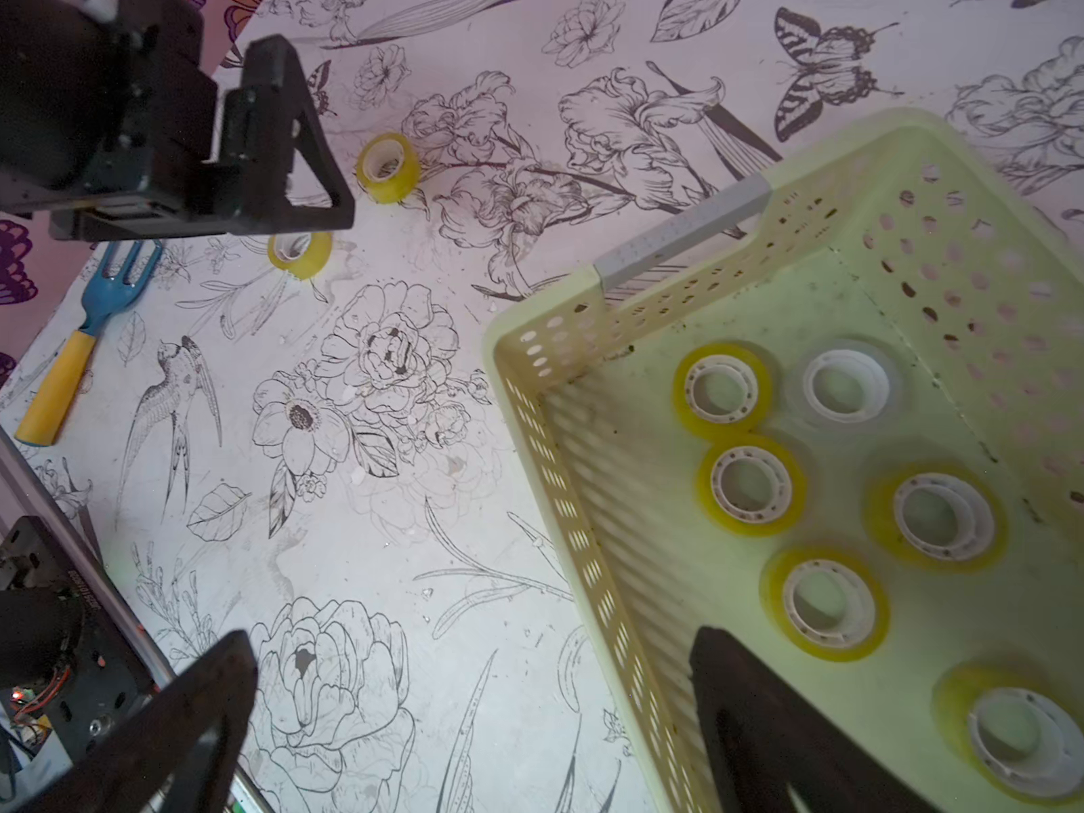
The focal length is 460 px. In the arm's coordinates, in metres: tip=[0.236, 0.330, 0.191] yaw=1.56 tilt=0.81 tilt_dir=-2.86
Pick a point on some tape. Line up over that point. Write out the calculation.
Tape: pixel (724, 362)
Where the gripper would land: (571, 595)
Gap right in the image ≈ 0.093 m
Gap up in the image ≈ 0.116 m
Image right, in the arm's axes = (cos(yaw), sin(yaw)) = (cos(1.56), sin(1.56)) = (0.011, 1.000)
Image up, in the arm's axes = (-sin(yaw), cos(yaw)) = (-1.000, 0.011)
Move = gap right · image right + gap up · image up = 0.093 · (0.011, 1.000) + 0.116 · (-1.000, 0.011) = (-0.115, 0.094) m
Target = tip + move = (0.236, 0.330) + (-0.115, 0.094) = (0.121, 0.424) m
Distance to move = √((-0.115)² + 0.094²) = 0.149 m
Lined up already (within 0.02 m)? 0.149 ≥ 0.02, so no
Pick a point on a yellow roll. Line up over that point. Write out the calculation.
Yellow roll: pixel (389, 162)
Where the gripper would land: (571, 595)
Gap right in the image ≈ -0.126 m
Gap up in the image ≈ 0.304 m
Image right, in the arm's axes = (cos(yaw), sin(yaw)) = (cos(1.56), sin(1.56)) = (0.011, 1.000)
Image up, in the arm's axes = (-sin(yaw), cos(yaw)) = (-1.000, 0.011)
Move = gap right · image right + gap up · image up = -0.126 · (0.011, 1.000) + 0.304 · (-1.000, 0.011) = (-0.305, -0.123) m
Target = tip + move = (0.236, 0.330) + (-0.305, -0.123) = (-0.069, 0.207) m
Distance to move = √((-0.305)² + (-0.123)²) = 0.329 m
Lined up already (within 0.02 m)? 0.329 ≥ 0.02, so no
